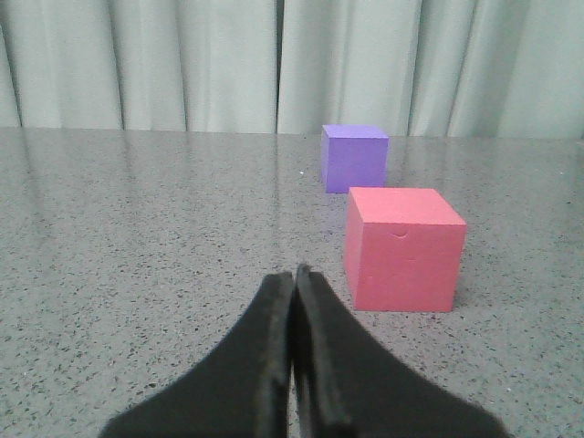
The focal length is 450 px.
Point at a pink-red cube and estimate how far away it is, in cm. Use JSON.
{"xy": [404, 236], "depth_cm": 25.5}
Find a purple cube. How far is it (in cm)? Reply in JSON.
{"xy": [353, 150], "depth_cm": 44.9}
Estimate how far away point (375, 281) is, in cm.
26.6
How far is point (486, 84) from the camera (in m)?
0.703
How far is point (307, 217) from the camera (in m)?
0.404
